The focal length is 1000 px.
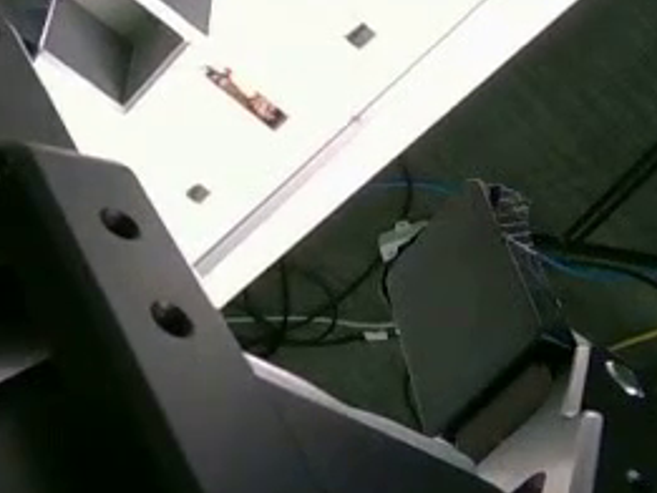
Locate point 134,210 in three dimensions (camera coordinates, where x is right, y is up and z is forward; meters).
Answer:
(-0.018, 0.003, 0.093)

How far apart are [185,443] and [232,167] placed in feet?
0.930

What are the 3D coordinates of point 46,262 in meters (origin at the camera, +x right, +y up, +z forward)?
(-0.024, -0.001, 0.083)

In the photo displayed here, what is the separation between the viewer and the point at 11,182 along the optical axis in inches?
3.46

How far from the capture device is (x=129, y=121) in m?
0.331

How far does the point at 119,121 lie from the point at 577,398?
24.0 centimetres

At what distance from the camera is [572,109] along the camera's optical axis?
1.300 meters

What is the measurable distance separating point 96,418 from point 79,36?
24.4 centimetres

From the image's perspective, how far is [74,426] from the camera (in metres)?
0.078

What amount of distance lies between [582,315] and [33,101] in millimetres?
1445

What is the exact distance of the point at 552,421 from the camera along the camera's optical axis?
12.1 centimetres

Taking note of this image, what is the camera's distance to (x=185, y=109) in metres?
0.334

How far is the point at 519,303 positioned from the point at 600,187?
1276 mm

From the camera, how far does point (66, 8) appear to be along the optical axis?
0.989 ft

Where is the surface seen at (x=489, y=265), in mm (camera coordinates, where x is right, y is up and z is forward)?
(23, -3, 150)

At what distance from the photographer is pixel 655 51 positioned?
4.147ft

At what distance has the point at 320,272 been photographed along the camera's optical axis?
4.333ft

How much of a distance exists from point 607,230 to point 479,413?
4.346 feet
